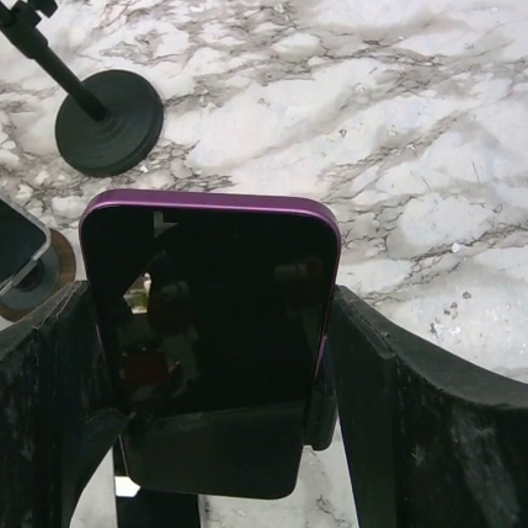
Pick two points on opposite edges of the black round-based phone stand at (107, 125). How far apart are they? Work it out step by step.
Actual size ~ 10.9 cm
Opposite edges: (69, 164), (149, 84)
Size in the image = sqrt((149 - 69)**2 + (164 - 84)**2) = 113 px
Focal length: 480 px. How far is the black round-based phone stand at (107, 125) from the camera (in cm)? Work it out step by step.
Depth = focal length * actual size / size in the image = 480 * 10.9 / 113 = 46.3 cm
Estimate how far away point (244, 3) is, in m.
0.482
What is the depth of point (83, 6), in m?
0.536
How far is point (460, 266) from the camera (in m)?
0.365
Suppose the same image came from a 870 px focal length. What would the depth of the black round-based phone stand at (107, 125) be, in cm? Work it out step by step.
Depth = focal length * actual size / size in the image = 870 * 10.9 / 113 = 83.9 cm
